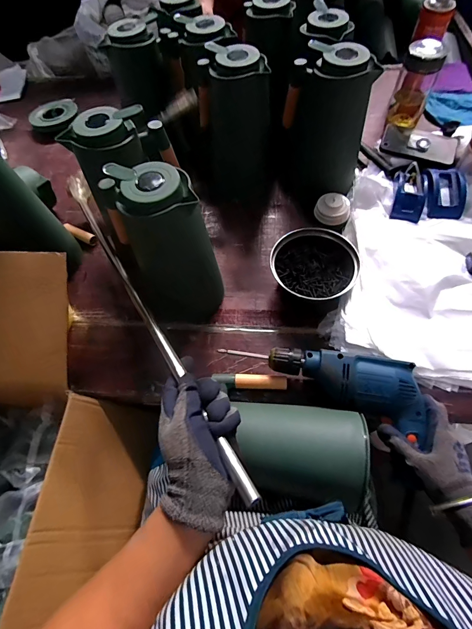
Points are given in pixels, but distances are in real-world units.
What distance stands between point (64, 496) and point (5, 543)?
153mm

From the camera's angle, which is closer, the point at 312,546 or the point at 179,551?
the point at 312,546

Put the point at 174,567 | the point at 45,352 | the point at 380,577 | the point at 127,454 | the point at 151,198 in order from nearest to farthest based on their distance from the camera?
the point at 380,577
the point at 174,567
the point at 151,198
the point at 45,352
the point at 127,454

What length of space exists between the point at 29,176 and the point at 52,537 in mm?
652

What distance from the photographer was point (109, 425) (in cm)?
54.8

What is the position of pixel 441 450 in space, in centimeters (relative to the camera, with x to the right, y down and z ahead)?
(26.3, 17.4, 41.9)

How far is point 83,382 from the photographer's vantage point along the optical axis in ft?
1.81

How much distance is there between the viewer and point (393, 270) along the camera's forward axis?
1.899 ft

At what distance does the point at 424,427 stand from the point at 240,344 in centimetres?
29.5

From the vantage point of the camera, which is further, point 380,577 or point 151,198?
point 151,198

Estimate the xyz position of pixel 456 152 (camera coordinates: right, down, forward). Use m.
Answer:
(0.482, -0.355, 0.716)

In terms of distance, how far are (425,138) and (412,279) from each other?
376mm

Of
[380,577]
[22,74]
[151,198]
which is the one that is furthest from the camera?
[22,74]

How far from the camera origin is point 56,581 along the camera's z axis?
1.394 feet

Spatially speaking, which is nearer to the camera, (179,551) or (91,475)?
(179,551)

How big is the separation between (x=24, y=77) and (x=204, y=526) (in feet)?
4.42

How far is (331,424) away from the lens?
45.2 centimetres

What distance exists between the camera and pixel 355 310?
54.0 cm

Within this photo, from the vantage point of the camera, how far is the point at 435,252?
60.4cm

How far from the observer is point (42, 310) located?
1.605ft

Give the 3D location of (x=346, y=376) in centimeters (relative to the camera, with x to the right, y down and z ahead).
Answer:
(15.7, 8.8, 46.3)

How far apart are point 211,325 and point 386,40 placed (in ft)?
5.01

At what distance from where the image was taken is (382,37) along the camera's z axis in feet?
4.49
